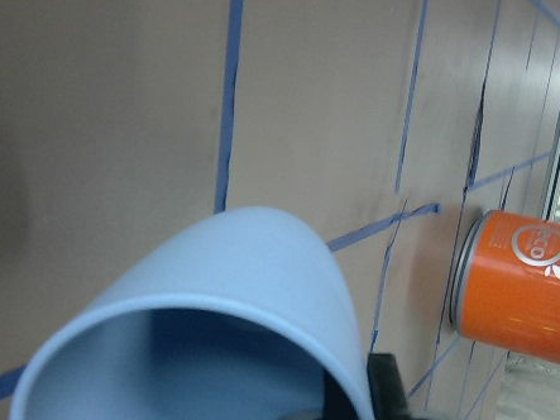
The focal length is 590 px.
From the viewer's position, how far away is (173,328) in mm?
198

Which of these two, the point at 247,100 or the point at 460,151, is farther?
the point at 460,151

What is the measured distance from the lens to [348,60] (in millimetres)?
373

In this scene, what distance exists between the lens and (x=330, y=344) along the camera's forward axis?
125 mm

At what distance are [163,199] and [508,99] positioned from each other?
0.642 meters

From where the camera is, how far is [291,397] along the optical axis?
0.635 ft

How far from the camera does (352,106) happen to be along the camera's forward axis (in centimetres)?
39.3

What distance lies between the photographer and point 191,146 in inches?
10.55

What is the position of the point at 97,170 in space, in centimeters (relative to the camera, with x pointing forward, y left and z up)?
(22.7, 6.8, 1.5)

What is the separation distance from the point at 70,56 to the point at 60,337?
0.388ft

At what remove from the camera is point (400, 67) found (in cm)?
44.6

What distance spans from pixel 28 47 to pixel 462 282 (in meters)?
0.637

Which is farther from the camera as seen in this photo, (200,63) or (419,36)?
(419,36)

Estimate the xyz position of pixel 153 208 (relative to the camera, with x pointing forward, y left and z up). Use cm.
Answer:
(25.7, 5.4, 0.1)

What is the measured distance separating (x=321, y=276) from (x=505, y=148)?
2.450 feet

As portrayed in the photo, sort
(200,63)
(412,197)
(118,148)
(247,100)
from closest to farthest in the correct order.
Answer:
(118,148), (200,63), (247,100), (412,197)

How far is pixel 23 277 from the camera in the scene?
21.0 cm

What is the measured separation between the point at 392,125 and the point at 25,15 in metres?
0.316

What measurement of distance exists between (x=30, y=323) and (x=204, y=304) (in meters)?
0.125

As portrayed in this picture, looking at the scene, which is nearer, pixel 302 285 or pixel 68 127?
pixel 302 285

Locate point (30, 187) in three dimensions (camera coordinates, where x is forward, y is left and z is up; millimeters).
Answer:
(205, 83, 7)

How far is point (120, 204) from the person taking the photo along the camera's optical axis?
9.44 inches

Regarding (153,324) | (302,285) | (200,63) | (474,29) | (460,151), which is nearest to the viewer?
(302,285)
